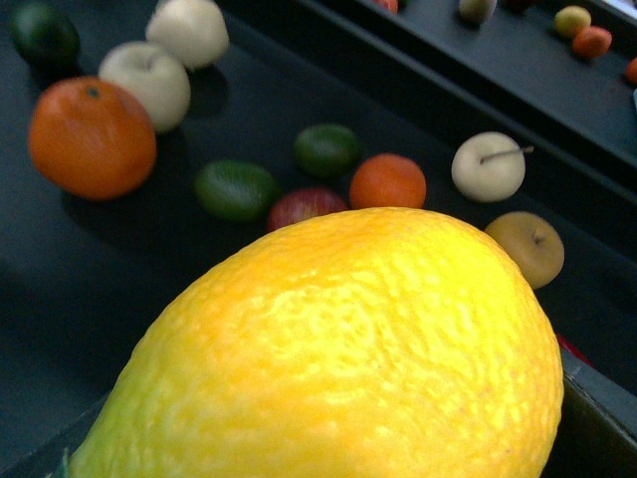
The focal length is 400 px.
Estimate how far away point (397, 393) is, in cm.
5.6
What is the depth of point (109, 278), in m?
0.312
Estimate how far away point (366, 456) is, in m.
0.054
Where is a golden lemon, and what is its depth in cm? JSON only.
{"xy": [368, 343], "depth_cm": 5.8}
